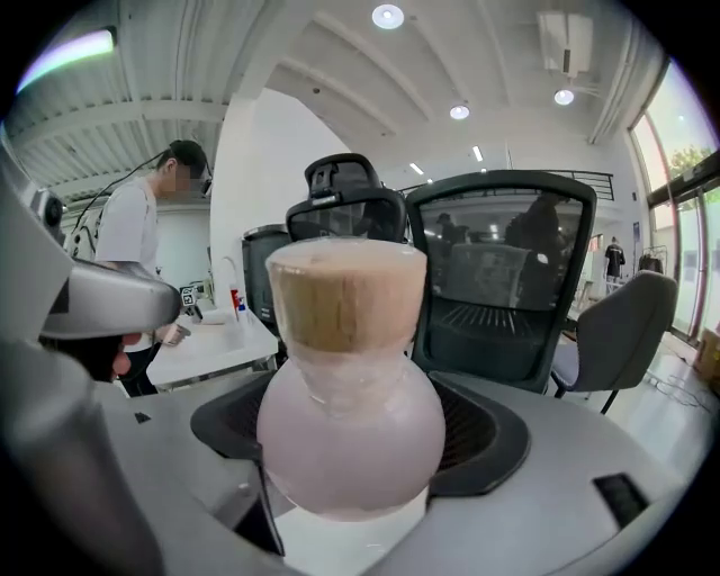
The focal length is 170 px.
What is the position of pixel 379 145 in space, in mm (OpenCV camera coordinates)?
(726, -4926, 4778)

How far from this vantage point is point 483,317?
17.14 inches

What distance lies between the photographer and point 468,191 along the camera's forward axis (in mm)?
313

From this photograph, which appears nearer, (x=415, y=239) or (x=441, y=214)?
(x=441, y=214)

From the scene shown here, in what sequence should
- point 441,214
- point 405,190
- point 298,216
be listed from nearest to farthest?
point 441,214, point 298,216, point 405,190

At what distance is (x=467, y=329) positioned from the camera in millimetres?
472

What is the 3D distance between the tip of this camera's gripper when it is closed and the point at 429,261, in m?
0.466

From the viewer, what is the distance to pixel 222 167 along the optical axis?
0.994 meters

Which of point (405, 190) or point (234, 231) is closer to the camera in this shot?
point (234, 231)

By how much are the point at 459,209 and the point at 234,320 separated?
1.233 metres

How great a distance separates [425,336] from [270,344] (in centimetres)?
56.3

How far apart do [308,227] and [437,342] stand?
643 millimetres

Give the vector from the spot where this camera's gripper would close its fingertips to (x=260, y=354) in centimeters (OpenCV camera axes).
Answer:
(-35.2, 18.6, 44.7)

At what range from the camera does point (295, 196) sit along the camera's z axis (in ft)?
6.054

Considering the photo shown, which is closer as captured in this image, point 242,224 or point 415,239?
point 415,239

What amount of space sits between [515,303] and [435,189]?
36.9cm

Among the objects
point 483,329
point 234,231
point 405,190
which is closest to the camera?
point 483,329

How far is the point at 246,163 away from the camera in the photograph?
3.979 ft

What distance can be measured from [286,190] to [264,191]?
33.5 cm

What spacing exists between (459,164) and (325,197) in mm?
6023

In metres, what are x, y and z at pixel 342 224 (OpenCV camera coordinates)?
(-0.058, -0.238, 0.595)

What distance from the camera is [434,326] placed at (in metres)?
0.547

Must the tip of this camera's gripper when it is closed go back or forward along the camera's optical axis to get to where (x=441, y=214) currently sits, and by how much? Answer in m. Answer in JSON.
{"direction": "forward", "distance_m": 0.283}

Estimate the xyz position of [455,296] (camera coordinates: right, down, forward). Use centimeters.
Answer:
(29.6, 2.0, 48.1)

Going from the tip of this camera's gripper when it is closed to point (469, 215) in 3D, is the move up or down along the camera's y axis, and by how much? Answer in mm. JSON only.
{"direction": "up", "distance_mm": 231}

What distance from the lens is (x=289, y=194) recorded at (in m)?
1.761

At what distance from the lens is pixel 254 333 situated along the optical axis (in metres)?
0.634
